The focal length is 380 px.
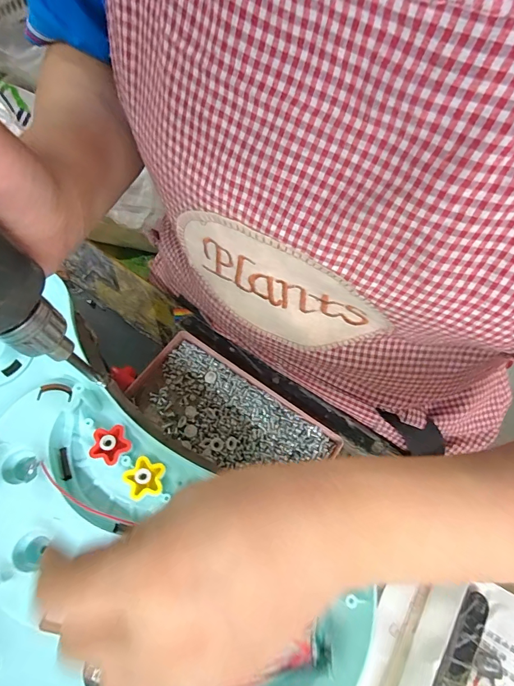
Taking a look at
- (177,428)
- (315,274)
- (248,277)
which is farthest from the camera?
(177,428)

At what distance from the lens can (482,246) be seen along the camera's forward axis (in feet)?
0.44

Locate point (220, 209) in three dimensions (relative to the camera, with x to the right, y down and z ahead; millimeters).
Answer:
(-17, -62, 178)

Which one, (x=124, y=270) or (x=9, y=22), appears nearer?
(x=124, y=270)

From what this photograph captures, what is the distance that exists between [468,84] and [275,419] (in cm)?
23.7

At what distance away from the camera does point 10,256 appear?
0.15 meters

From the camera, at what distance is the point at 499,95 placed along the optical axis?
10.5 centimetres

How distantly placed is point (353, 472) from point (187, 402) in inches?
7.14

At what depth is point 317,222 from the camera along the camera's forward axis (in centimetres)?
15.6

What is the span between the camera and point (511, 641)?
24.0 cm

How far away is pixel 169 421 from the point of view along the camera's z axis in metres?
0.30

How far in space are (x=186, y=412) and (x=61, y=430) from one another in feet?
0.29

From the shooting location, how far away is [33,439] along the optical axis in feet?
0.81

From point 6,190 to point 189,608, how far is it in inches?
6.45

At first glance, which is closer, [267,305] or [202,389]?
[267,305]

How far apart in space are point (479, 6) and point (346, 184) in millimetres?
59

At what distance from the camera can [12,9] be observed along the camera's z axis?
1.11 m

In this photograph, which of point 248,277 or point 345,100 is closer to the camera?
point 345,100

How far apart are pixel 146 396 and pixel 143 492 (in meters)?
0.08

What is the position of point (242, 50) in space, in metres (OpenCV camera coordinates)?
(-0.005, -0.105, 0.137)

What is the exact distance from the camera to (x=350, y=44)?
0.12m

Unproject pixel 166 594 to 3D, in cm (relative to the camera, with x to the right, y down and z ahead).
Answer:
(-2.8, 7.9, 12.0)

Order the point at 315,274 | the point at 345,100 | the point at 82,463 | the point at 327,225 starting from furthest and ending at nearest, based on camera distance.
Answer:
1. the point at 82,463
2. the point at 315,274
3. the point at 327,225
4. the point at 345,100
